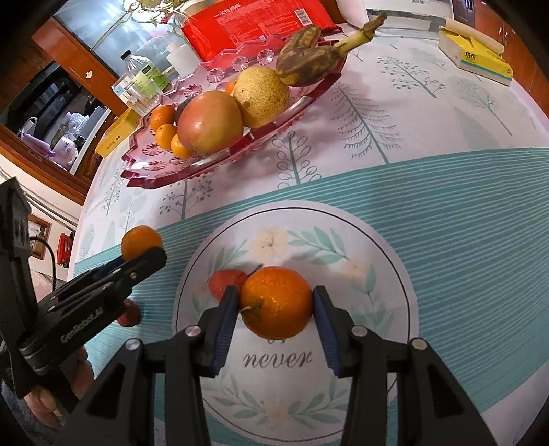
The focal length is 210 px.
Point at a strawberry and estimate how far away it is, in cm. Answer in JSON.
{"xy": [223, 278], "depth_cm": 13.6}
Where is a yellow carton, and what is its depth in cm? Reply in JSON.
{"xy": [123, 127], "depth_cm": 39.8}
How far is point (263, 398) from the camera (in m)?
0.123
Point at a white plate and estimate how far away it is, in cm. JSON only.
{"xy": [277, 392], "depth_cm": 12.3}
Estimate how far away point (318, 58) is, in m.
0.095
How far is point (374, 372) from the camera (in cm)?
5.4
